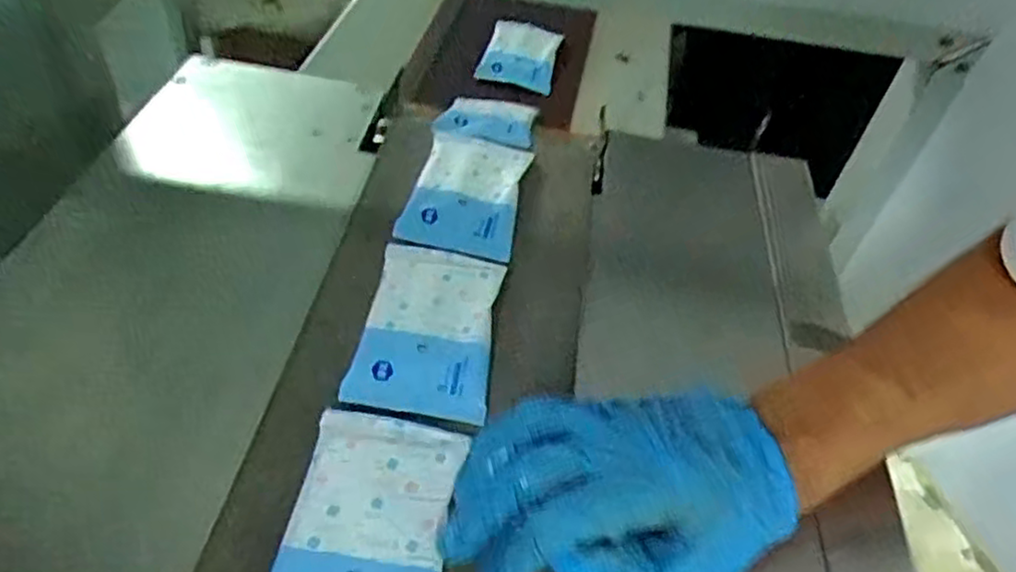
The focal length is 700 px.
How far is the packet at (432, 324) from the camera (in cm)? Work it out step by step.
Edge pixels: (439, 250), (410, 413)
Physical size ~ 11.0 cm
Apparent size = sqrt((439 - 410)**2 + (413 - 250)**2) = 166 px
Distance from the camera = focal length * physical size / apparent size = 700 * 11.0 / 166 = 46.4 cm
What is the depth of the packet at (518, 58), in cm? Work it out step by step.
Edge pixels: (474, 69), (551, 89)
Physical size ~ 9.7 cm
Apparent size = sqrt((551 - 474)**2 + (89 - 69)**2) = 80 px
Distance from the camera = focal length * physical size / apparent size = 700 * 9.7 / 80 = 84.9 cm
